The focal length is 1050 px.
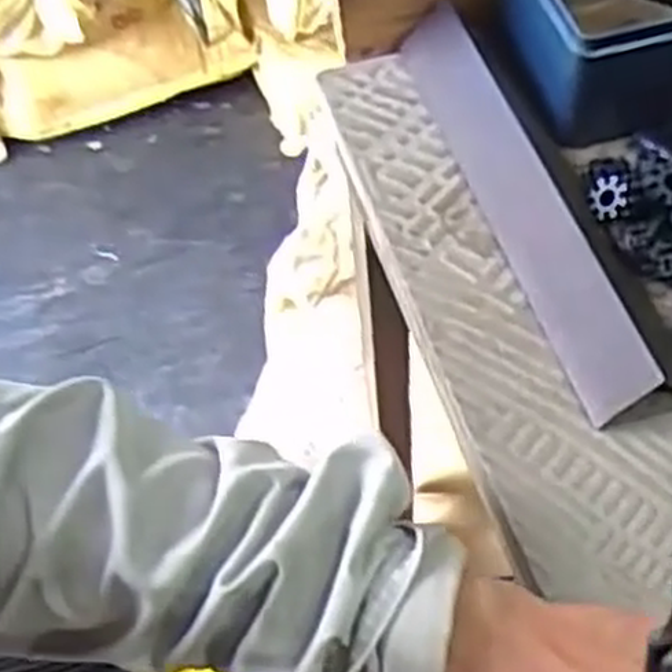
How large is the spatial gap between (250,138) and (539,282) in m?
1.438

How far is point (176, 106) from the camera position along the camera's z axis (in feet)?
6.182

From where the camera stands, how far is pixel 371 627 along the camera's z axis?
0.325 meters

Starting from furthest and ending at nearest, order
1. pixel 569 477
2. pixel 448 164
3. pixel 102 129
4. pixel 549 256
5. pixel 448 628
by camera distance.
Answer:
pixel 102 129, pixel 448 164, pixel 549 256, pixel 569 477, pixel 448 628

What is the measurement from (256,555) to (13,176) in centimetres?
162.4

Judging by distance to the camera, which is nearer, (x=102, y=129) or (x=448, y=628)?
(x=448, y=628)

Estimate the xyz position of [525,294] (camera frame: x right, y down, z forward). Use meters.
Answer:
(0.084, -0.018, 0.463)

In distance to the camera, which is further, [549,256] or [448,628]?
[549,256]

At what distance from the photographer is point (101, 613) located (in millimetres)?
350

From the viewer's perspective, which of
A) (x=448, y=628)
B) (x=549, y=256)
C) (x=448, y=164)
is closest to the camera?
(x=448, y=628)

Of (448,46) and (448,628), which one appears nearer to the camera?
(448,628)

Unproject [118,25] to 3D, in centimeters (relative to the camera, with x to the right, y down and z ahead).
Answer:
(-34.1, -48.6, 176.6)

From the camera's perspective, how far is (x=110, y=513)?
334 mm

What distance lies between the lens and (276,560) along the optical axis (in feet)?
1.072

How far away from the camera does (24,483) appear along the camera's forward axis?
0.334 meters

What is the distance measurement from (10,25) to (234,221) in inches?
18.27

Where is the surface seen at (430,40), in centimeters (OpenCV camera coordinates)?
(4.9, -15.0, 55.6)

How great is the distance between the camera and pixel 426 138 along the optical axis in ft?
1.733

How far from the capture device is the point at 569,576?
38.3 cm

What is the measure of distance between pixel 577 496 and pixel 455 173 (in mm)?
179

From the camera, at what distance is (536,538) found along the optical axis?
0.394 metres

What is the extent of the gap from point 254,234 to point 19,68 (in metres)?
0.490

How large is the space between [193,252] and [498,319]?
123.4cm
